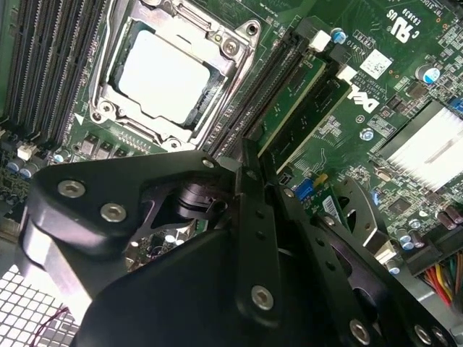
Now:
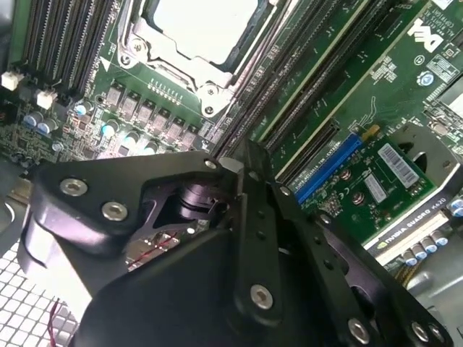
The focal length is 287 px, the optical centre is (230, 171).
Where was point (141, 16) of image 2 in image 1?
[108, 83]
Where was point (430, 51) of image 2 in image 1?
[369, 112]
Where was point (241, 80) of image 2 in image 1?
[202, 134]
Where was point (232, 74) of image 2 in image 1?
[192, 130]
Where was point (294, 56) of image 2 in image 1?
[248, 115]
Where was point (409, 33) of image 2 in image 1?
[349, 97]
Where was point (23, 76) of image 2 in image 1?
[4, 131]
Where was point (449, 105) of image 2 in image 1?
[390, 157]
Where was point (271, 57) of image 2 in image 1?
[227, 115]
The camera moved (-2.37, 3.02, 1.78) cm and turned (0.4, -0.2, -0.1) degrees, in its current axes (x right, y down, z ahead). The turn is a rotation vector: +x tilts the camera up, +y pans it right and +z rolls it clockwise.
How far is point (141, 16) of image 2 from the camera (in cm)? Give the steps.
In image 1: (108, 83)
Lens distortion: small
With the camera's turn undone = (108, 83) rotated by (-0.4, 0.2, 0.1) degrees = (110, 85)
Disparity in y = 85 − 16 = 69 px
Pixels from centre = 85 − 171 = -86 px
Depth = (focal length × move down − pixels from centre × move ahead) / disparity = (287 × 3.02 − (-86) × 1.78) / 69 = (866.74 − (-153.08)) / 69 = 1019.82 / 69 = 14.8 cm
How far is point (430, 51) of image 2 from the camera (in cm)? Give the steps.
In image 1: (369, 112)
Lens distortion: small
With the camera's turn undone = (369, 112) rotated by (-0.4, 0.2, 0.1) degrees = (370, 114)
Disparity in y = 114 − 51 = 63 px
Pixels from centre = 114 − 171 = -57 px
Depth = (focal length × move down − pixels from centre × move ahead) / disparity = (287 × 3.02 − (-57) × 1.78) / 63 = (866.74 − (-101.46)) / 63 = 968.2 / 63 = 15.4 cm
